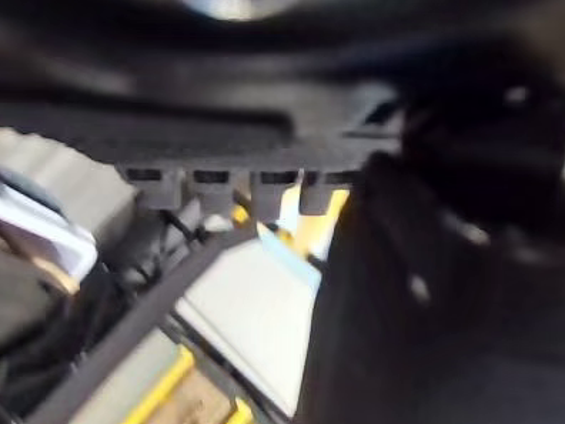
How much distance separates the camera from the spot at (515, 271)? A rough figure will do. 5 cm.
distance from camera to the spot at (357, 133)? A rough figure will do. 6 cm.
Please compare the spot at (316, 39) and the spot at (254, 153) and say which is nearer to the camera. The spot at (316, 39).
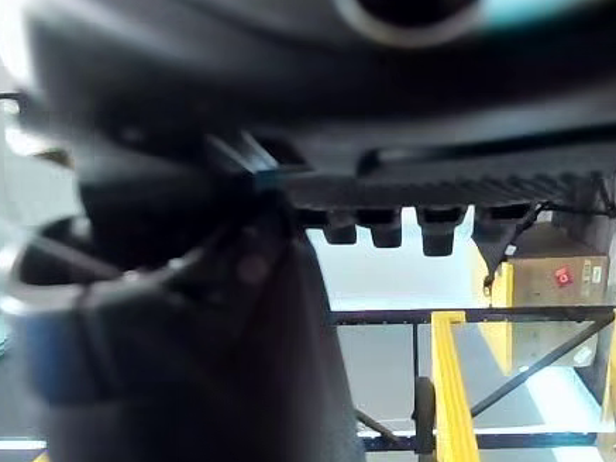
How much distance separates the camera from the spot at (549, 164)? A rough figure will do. 6 cm.
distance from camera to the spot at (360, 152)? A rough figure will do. 6 cm.
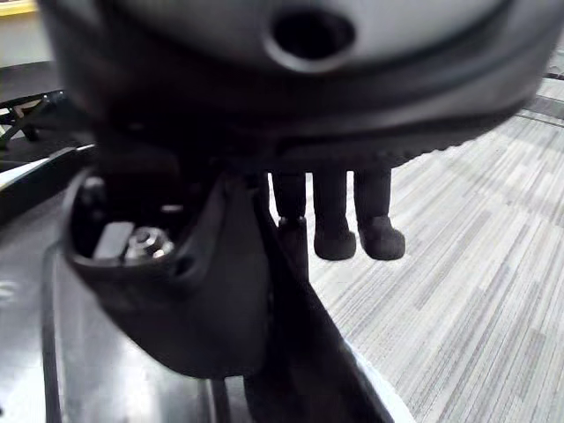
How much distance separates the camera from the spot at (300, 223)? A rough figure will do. 14 cm.
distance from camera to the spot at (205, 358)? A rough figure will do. 8 cm.
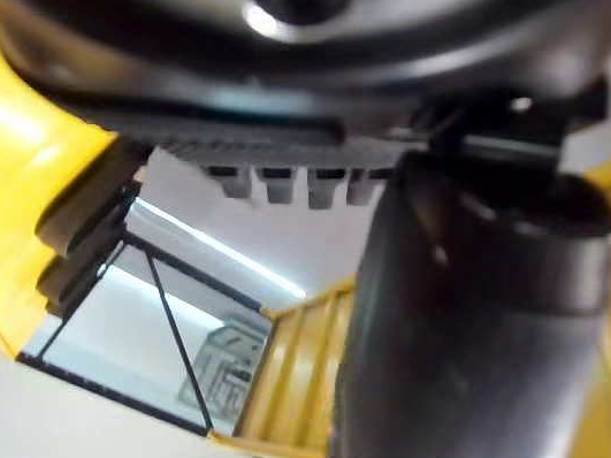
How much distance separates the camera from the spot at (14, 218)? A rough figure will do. 39 cm.
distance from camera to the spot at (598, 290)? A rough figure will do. 5 cm.
